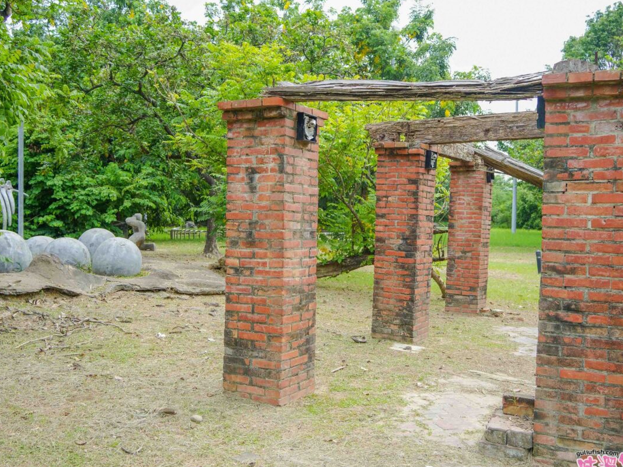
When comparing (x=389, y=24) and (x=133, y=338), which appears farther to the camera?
(x=389, y=24)

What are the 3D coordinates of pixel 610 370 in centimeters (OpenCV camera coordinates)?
(206, 94, 391)

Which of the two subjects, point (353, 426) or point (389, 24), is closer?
point (353, 426)

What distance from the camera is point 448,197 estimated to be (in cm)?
1366

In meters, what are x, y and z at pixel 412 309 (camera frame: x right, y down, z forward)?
(1.43, 1.08, 8.06)

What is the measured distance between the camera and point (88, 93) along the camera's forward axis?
17.1 m

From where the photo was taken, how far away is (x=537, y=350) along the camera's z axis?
13.4 ft

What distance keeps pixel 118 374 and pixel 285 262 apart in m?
2.47

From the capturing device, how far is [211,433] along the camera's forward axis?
178 inches

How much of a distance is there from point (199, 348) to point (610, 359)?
495 centimetres

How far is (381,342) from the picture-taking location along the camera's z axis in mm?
8129

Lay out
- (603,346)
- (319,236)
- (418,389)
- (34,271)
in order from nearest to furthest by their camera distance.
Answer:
1. (603,346)
2. (418,389)
3. (34,271)
4. (319,236)

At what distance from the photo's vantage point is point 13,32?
12451 mm

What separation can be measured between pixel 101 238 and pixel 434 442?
1127 centimetres

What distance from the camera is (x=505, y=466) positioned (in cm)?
400

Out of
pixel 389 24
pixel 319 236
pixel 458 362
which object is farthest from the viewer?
pixel 389 24

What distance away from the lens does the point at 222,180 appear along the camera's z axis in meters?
15.3

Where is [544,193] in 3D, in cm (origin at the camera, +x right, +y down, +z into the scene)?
(166, -28, 406)

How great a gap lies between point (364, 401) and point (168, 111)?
1378 centimetres

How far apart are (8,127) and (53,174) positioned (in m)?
15.7

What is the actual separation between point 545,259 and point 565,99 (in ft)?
3.76

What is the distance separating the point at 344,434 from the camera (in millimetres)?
4572

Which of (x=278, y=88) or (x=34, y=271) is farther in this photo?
(x=34, y=271)
